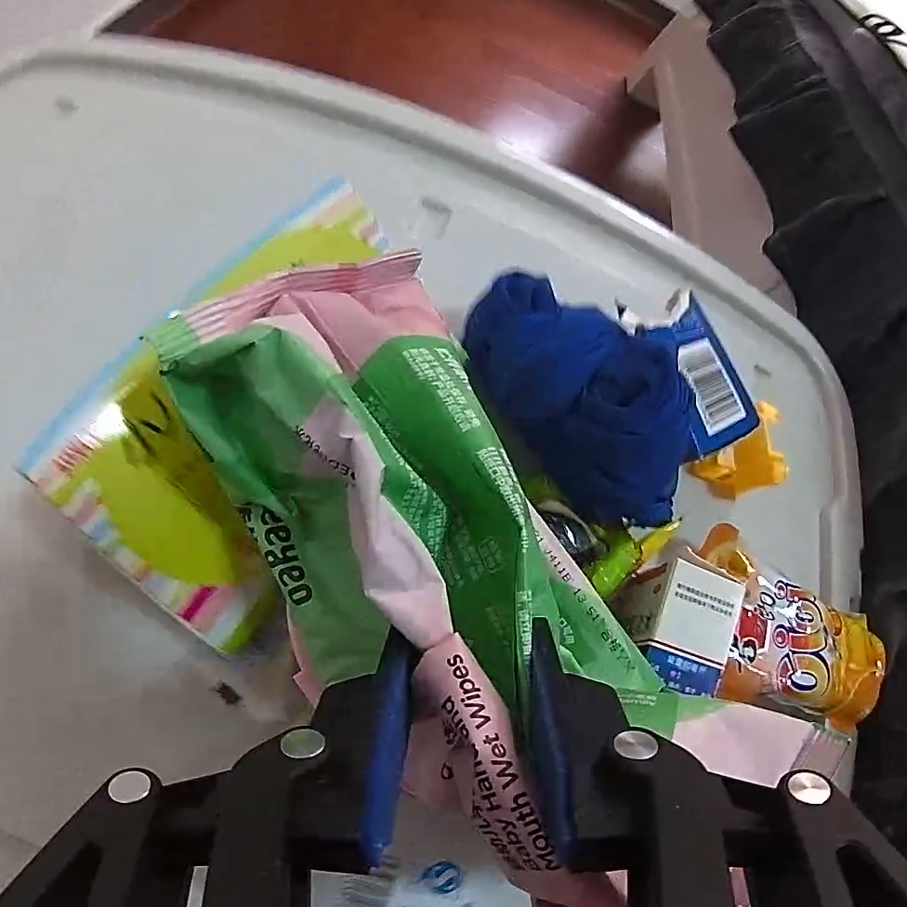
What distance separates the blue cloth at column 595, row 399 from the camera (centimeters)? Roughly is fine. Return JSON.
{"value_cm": 19}
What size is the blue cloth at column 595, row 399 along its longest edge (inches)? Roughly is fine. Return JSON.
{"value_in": 4}
